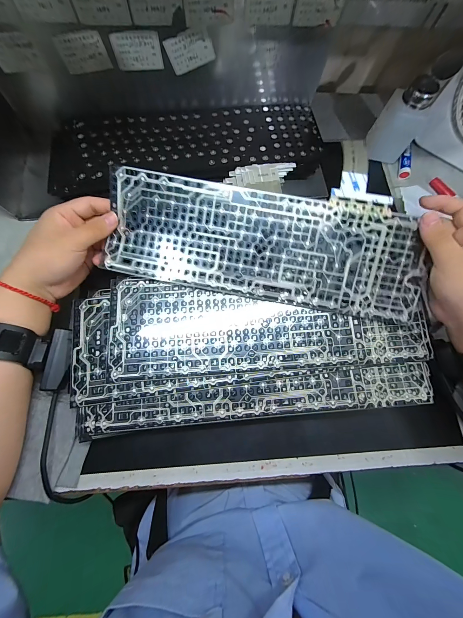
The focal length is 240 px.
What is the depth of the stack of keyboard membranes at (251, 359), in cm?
28.2
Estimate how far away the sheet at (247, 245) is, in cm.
27.8
